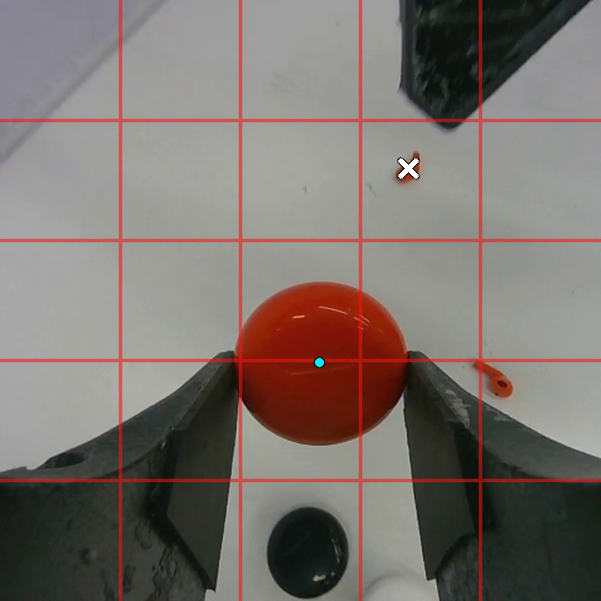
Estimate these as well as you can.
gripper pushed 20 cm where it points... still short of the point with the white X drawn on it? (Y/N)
Y
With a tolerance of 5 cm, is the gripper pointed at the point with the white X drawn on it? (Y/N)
N
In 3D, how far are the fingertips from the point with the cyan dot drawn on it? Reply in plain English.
Straight-line range from the fingertips to the point with the cyan dot drawn on it: 2.1 cm.
